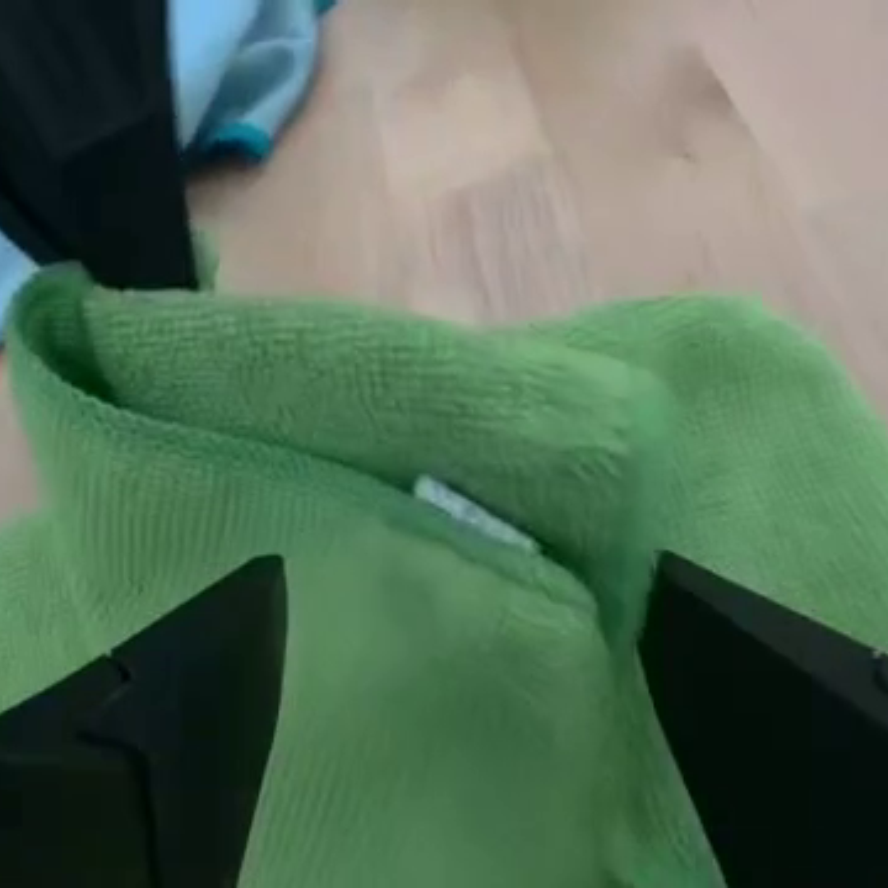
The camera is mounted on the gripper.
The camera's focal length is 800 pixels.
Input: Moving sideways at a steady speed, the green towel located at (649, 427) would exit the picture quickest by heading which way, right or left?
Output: Right.
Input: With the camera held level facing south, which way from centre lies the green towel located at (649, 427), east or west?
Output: West.
